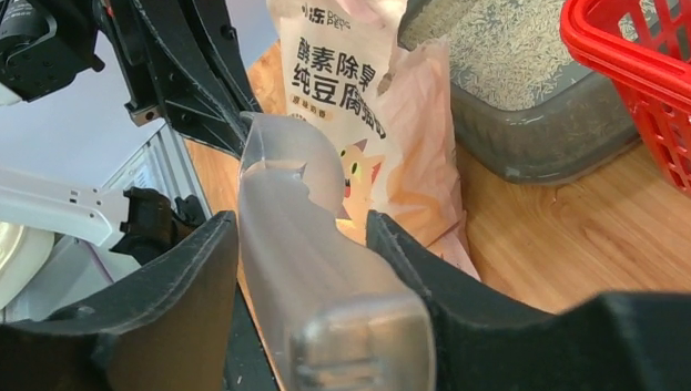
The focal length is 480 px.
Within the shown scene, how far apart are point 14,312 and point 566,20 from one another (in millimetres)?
1068

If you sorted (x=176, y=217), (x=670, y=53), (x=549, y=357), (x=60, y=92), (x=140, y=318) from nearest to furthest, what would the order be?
(x=549, y=357) → (x=140, y=318) → (x=670, y=53) → (x=176, y=217) → (x=60, y=92)

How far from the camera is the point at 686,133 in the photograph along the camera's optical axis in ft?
0.969

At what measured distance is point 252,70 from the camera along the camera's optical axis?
31.72 inches

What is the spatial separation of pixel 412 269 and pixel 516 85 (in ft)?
1.599

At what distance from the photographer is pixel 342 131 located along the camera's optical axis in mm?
467

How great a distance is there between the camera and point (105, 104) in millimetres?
800

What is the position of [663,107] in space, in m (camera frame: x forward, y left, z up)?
(0.287, -0.182, 0.051)

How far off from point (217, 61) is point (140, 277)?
0.194m

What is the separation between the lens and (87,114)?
796mm

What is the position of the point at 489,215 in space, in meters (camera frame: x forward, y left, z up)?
(0.503, -0.145, -0.019)

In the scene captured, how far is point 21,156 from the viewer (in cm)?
79.1

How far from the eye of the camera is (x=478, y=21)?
59.0cm

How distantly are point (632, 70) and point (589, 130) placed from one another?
0.517 ft

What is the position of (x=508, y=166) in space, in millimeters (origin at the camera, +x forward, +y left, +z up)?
(433, -142, 26)

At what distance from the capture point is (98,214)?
53.7 centimetres

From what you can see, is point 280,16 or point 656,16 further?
point 280,16

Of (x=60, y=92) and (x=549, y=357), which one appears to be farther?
(x=60, y=92)

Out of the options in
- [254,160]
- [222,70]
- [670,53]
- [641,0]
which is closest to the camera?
[254,160]

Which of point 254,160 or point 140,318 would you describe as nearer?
point 140,318

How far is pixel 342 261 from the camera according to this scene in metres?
0.104

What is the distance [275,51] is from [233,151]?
56.4 cm

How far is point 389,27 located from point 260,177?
256 mm
